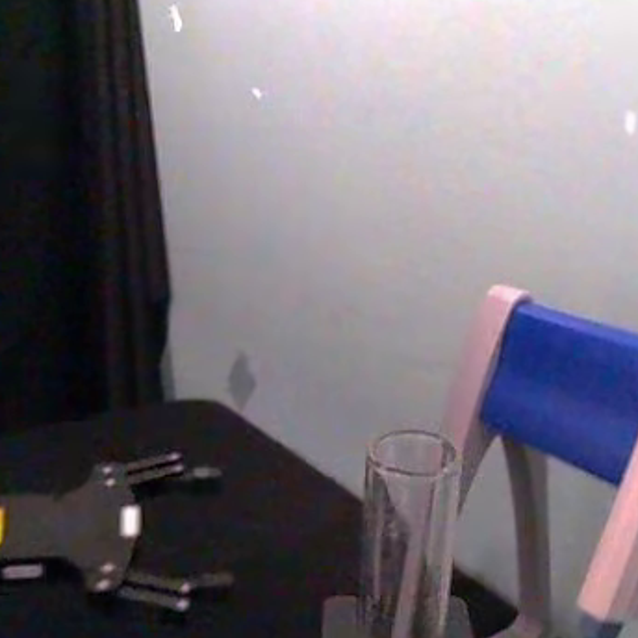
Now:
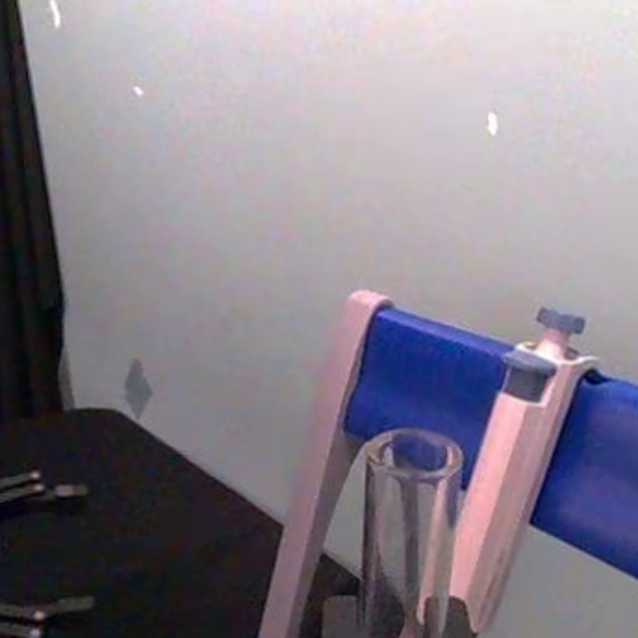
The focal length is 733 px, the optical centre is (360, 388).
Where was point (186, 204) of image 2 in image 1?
[301, 202]
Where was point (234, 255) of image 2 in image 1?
[350, 250]
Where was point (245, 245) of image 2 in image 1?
[362, 241]
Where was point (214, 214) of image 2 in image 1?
[330, 211]
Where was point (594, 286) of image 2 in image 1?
out of view
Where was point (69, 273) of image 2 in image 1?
[179, 267]
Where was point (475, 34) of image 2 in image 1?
[614, 35]
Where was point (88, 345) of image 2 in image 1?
[195, 337]
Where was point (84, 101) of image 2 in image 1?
[201, 102]
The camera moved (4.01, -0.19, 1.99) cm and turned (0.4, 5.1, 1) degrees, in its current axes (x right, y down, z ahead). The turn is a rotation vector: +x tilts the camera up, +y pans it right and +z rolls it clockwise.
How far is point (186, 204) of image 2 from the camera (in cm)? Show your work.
Same point in image 1: (301, 202)
Lens distortion: small
Corrected for the turn = (301, 202) rotated by (-0.4, -5.1, -1) degrees = (232, 207)
Parallax in x = 232 − 186 = 46 px
Pixels from centre = 232 − 360 = -128 px
Depth = (focal length × move right − pixels from centre × move ahead) / parallax = (733 × 4.01 − (-128) × 1.99) / 46 = (2939.33 − (-254.72)) / 46 = 3194.05 / 46 = 69.4 cm
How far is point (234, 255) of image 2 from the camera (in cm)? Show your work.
Same point in image 1: (350, 250)
Lens distortion: small
Corrected for the turn = (350, 250) rotated by (-0.4, -5.1, -1) degrees = (282, 255)
Parallax in x = 282 − 234 = 48 px
Pixels from centre = 282 − 360 = -78 px
Depth = (focal length × move right − pixels from centre × move ahead) / parallax = (733 × 4.01 − (-78) × 1.99) / 48 = (2939.33 − (-155.22)) / 48 = 3094.55 / 48 = 64.5 cm
